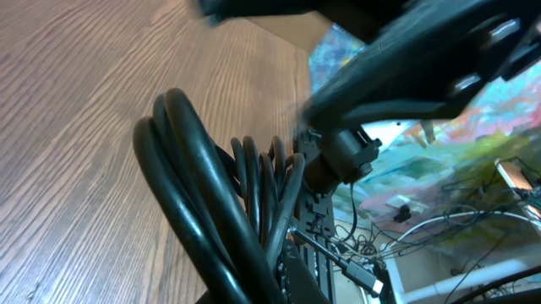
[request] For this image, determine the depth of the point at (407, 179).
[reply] 1.431 m.
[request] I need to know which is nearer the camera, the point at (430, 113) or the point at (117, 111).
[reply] The point at (430, 113).
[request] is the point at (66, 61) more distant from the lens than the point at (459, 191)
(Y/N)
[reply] N.
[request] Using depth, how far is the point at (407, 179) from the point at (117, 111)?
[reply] 1.398 m.
